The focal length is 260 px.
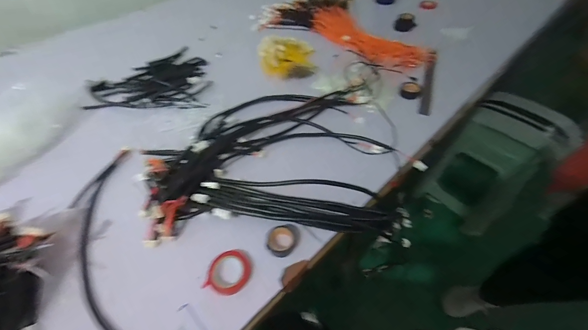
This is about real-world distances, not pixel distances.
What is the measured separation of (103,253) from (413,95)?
2.246 ft

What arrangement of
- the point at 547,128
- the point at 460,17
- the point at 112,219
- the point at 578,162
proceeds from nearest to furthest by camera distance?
the point at 112,219
the point at 578,162
the point at 460,17
the point at 547,128

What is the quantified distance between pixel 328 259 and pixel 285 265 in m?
0.761

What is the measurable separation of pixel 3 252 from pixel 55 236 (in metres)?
0.066

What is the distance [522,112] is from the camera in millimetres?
968

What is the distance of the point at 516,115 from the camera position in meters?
0.964

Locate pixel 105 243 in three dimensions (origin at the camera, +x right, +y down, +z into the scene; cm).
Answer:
(-30.5, 12.8, 42.2)

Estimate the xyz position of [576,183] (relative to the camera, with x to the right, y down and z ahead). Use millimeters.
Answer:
(780, 50, 721)

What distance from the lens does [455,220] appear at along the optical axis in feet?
4.037

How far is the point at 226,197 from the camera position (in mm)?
444

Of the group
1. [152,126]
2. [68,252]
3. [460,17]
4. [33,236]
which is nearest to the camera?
[33,236]

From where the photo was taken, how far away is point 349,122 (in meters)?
0.579

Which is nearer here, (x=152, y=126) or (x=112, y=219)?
(x=112, y=219)

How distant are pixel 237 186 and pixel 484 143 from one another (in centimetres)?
94.1

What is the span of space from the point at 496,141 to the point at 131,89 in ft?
3.924

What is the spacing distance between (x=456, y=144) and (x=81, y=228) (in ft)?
3.962

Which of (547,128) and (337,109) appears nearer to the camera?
(337,109)

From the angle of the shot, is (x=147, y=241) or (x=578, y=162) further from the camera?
(x=578, y=162)

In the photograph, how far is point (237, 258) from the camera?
382 millimetres

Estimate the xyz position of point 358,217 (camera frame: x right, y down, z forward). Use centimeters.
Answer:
(10.3, 8.4, 41.7)

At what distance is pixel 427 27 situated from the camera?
1025 mm

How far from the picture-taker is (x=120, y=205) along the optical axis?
18.29 inches

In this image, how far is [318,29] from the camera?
35.45 inches
